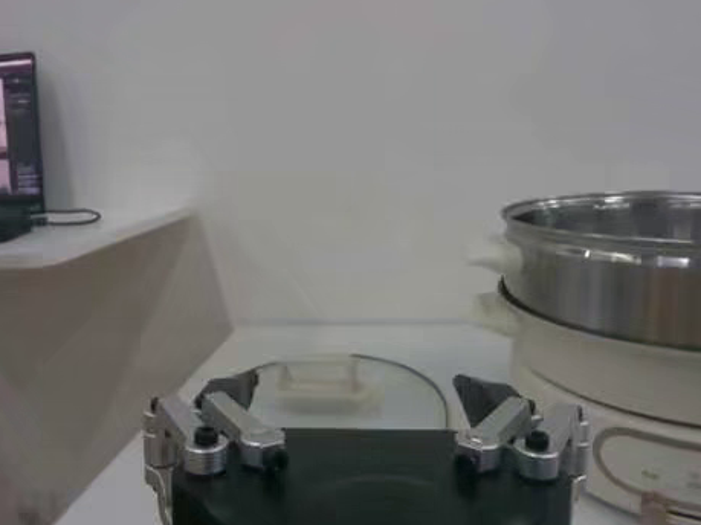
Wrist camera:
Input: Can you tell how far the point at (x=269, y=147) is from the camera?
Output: Approx. 780 mm
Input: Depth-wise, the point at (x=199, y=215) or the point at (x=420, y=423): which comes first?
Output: The point at (x=420, y=423)
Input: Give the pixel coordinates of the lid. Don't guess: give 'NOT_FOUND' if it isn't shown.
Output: (x=321, y=385)
